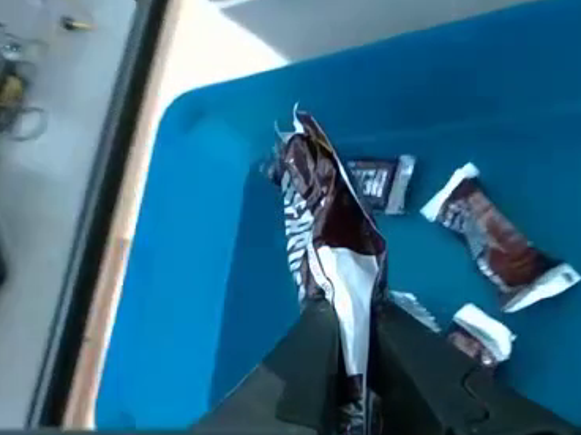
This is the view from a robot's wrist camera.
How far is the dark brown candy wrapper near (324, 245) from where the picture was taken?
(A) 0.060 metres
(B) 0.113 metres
(B)

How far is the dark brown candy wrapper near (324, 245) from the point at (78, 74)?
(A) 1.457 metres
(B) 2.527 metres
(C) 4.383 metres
(B)

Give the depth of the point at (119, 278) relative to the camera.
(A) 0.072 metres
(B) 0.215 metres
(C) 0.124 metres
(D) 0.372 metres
(D)

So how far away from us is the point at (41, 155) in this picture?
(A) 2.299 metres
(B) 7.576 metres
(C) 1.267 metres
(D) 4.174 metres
(A)

